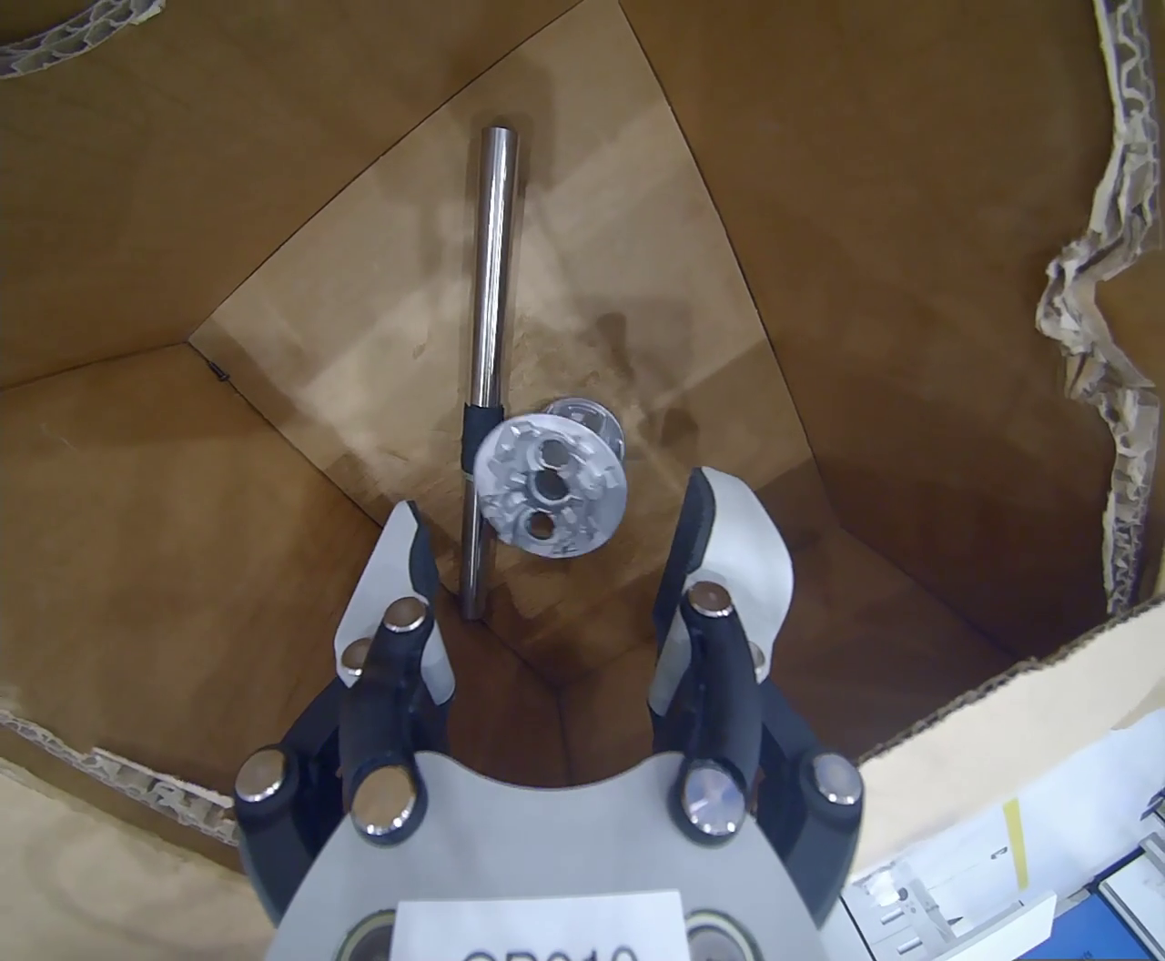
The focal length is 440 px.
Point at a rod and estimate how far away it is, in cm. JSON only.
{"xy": [499, 141], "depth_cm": 14.5}
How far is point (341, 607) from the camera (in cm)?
17.3
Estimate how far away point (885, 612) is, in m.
0.192
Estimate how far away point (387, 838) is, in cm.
5.5
